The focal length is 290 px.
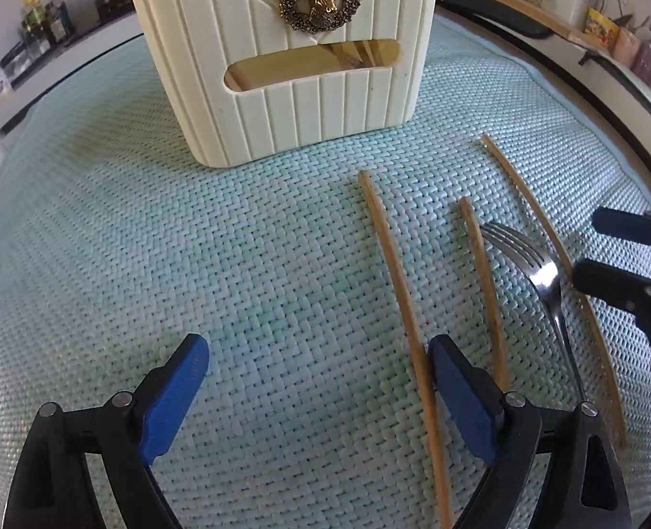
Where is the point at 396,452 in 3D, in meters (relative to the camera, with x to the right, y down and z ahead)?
(0.029, 0.075, 0.097)

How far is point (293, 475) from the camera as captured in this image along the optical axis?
0.094 metres

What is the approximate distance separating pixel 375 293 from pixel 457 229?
5.8 centimetres

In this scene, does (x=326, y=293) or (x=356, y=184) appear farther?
(x=356, y=184)

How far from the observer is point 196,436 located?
0.330ft

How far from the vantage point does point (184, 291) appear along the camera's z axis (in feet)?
0.426

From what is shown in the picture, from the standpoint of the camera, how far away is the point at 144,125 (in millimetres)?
193

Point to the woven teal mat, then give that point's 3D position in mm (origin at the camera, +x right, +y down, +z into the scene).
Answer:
(175,252), at (-78, -6, 139)

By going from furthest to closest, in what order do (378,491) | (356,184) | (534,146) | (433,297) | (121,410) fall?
(534,146)
(356,184)
(433,297)
(378,491)
(121,410)

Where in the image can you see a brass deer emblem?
[318, 1]

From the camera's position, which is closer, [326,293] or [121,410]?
[121,410]

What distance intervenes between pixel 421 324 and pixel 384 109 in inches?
5.05

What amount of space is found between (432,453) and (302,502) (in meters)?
0.055

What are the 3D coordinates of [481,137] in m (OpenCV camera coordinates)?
(0.113, -0.090, 0.177)

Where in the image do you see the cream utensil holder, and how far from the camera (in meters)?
(299, 99), 0.138 meters

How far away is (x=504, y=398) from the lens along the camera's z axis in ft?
0.225

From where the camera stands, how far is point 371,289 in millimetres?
130

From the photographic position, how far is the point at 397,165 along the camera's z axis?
16.3 cm

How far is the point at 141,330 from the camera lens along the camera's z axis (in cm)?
12.1

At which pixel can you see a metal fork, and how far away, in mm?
(542, 271), 118 mm

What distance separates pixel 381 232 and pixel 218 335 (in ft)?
0.293
